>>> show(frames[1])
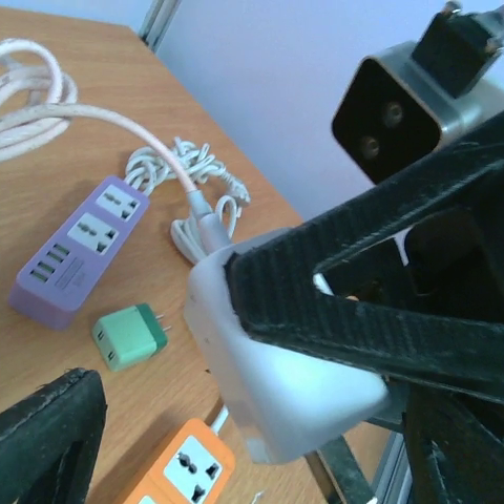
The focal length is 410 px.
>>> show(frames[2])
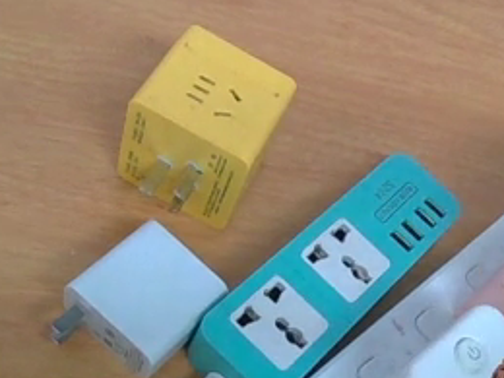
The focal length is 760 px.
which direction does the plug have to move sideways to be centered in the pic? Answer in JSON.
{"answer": "right"}
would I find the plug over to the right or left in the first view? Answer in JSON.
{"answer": "left"}
